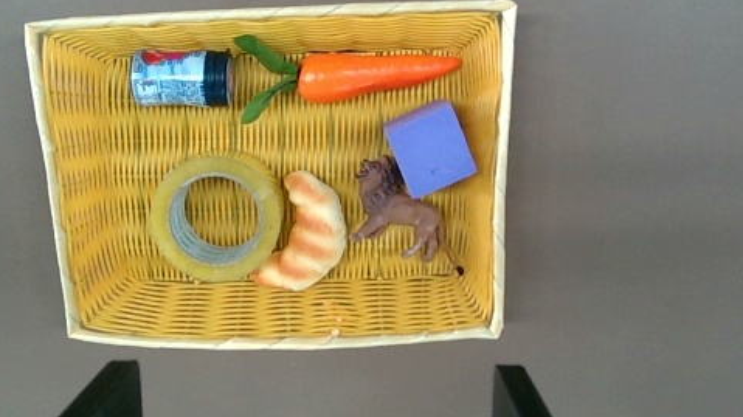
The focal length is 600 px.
Measured along the approach axis, the fingertips are short of the tape by 35.6 cm.
Measured from the camera, the carrot toy is 50.7 cm away.
In my own camera frame, to point at the carrot toy I have to go up.
From the hand's current position, the tape is to the left.
